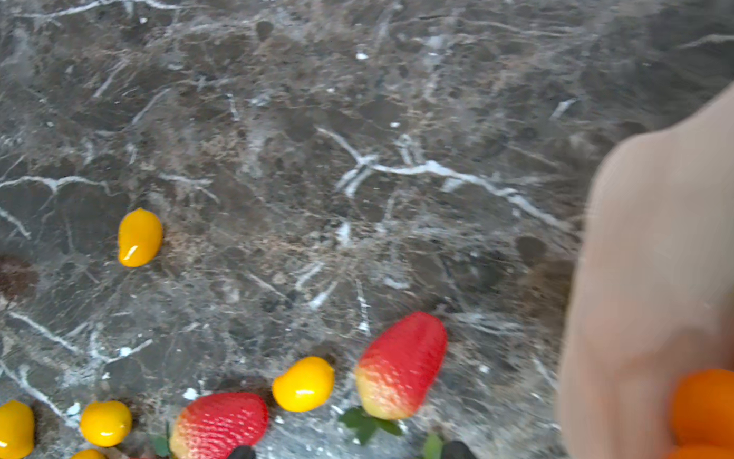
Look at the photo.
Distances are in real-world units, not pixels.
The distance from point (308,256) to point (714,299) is 22.0 centimeters.
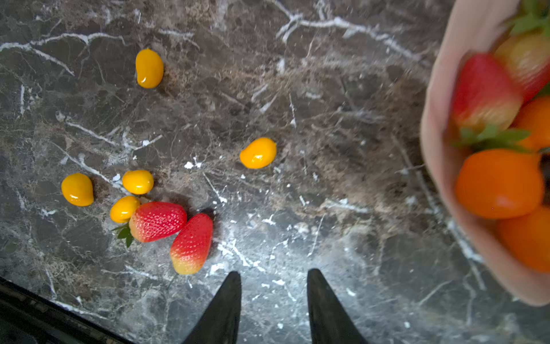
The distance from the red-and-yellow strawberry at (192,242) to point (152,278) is 9.3 centimeters.
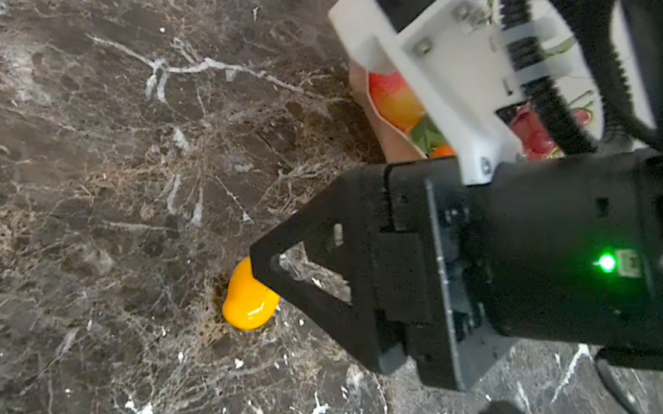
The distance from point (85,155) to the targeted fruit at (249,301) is 10.9 centimeters.
